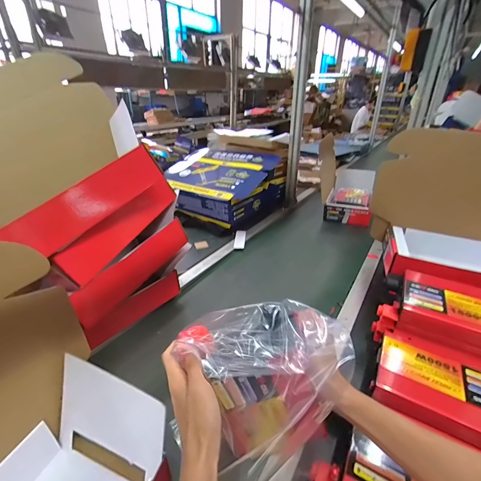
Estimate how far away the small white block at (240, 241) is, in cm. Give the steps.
Opposite edges: (241, 230), (238, 249)
Real size ≈ 7.2 cm
Size in the image = √((241 - 238)² + (249 - 230)²) = 19 px
Focal length ≈ 280 px
Distance = focal length × real size / size in the image = 280 × 7.2 / 19 = 106.1 cm
